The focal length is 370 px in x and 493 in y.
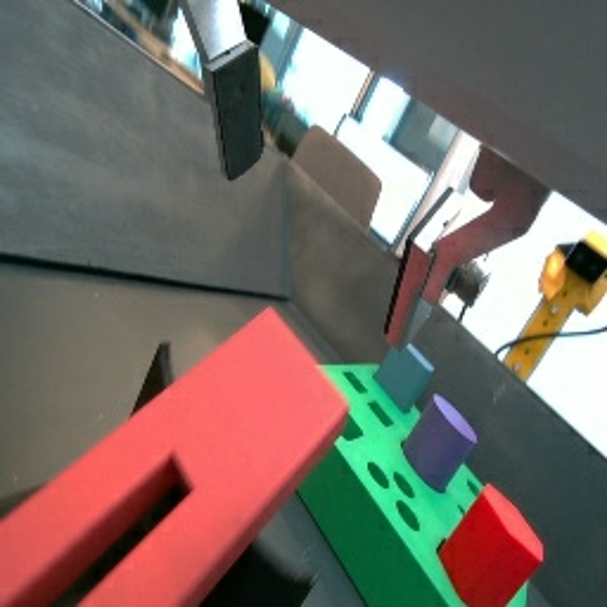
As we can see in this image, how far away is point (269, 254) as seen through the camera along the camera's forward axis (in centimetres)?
61.0

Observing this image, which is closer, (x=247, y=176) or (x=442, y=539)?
(x=442, y=539)

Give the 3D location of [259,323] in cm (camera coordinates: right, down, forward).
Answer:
(-2.0, 0.8, 20.2)

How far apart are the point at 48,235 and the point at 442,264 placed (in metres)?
0.330

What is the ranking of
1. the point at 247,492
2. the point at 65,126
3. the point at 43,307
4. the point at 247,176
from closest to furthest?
the point at 247,492 → the point at 43,307 → the point at 65,126 → the point at 247,176

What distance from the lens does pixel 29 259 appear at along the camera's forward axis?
0.310 meters

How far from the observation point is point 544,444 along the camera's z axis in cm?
47.6

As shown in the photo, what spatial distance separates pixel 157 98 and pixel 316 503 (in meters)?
0.388

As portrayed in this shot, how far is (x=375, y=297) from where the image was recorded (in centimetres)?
59.6

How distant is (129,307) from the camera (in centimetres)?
35.1

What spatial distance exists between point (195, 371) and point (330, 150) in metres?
1.441

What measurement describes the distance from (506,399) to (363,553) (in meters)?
0.329

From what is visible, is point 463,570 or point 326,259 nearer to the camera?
point 463,570

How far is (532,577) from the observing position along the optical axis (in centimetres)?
45.8

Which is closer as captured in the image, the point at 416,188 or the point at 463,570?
the point at 463,570

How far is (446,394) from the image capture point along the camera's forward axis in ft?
1.739

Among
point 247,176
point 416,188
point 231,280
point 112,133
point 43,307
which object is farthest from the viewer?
point 416,188

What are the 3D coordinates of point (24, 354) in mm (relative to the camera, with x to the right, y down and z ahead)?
(-180, 25, 243)

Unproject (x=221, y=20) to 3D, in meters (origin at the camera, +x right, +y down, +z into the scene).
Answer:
(-0.027, -0.078, 0.134)

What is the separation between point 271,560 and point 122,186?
33.2 cm

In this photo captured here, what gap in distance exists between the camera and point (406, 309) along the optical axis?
0.396 feet

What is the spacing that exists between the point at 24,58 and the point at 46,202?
0.317 ft

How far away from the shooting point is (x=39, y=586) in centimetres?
13.4
